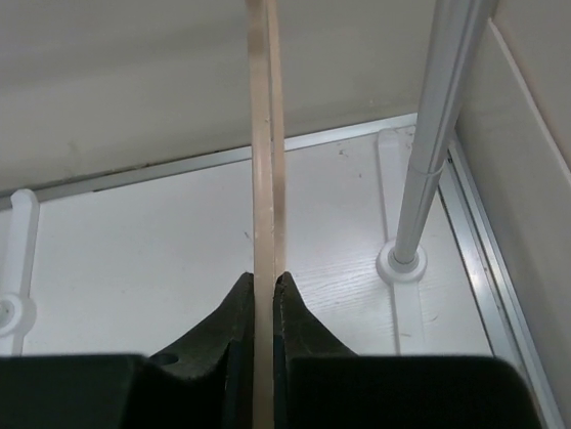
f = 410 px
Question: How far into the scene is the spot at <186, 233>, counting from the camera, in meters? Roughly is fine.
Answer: 0.56 meters

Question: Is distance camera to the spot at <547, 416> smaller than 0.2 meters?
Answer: No

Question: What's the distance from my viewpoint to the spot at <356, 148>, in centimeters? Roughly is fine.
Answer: 58 centimeters

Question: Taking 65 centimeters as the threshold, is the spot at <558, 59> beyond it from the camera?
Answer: No

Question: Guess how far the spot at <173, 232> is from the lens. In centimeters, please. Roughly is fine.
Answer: 56 centimeters

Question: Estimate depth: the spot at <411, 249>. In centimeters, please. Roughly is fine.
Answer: 42 centimeters

